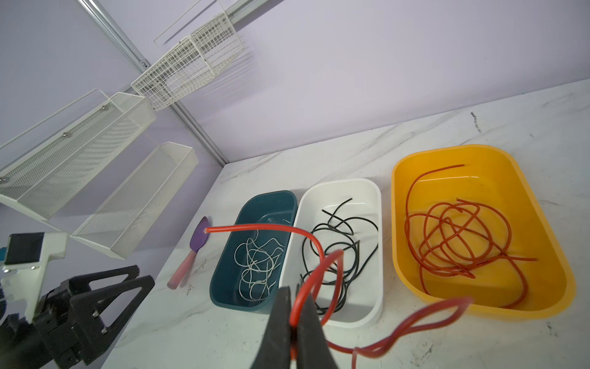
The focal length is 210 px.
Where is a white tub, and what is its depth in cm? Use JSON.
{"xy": [320, 201], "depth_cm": 47.0}
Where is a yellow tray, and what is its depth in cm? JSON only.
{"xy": [490, 181], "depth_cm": 34.8}
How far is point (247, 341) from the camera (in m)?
0.376
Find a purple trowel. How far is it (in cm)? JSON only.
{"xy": [199, 237], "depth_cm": 63.7}
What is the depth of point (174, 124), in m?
0.776
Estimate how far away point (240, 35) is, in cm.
54.8
